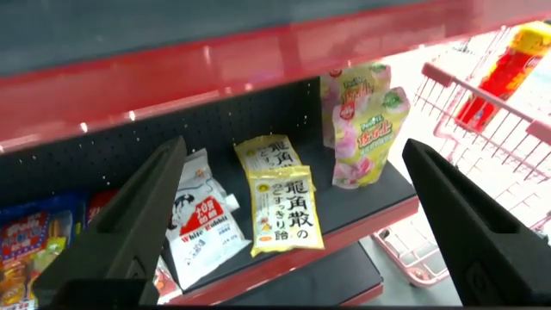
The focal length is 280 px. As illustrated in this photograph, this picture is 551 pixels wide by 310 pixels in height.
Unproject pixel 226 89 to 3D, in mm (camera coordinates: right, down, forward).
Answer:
(-34, -51, 202)

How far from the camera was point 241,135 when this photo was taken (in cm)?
68.1

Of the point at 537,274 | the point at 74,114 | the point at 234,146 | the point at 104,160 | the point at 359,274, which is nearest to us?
the point at 537,274

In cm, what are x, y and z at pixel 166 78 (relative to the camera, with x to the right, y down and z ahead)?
(-7.2, -5.4, 18.7)

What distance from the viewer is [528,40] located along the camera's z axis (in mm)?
474

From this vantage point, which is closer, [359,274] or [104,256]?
[104,256]

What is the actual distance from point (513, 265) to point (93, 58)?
22.0 centimetres

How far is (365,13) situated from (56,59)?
0.721 ft

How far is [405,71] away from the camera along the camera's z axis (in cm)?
65.8

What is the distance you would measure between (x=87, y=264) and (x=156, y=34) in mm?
166

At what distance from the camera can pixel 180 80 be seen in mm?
191

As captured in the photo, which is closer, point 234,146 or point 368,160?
point 368,160

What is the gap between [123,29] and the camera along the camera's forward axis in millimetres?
187

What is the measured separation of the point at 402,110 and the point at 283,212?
0.990ft

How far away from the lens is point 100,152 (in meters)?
0.56

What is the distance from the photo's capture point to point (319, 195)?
601 mm

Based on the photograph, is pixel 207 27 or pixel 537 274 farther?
pixel 207 27

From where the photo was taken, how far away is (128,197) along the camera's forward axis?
0.291 ft

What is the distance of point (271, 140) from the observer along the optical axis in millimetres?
686

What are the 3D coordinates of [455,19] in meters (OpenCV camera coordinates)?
(0.166, -0.130, 0.257)

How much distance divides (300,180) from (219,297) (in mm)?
271

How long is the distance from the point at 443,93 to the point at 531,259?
631mm

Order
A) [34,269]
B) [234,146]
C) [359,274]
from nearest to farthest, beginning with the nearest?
1. [34,269]
2. [234,146]
3. [359,274]
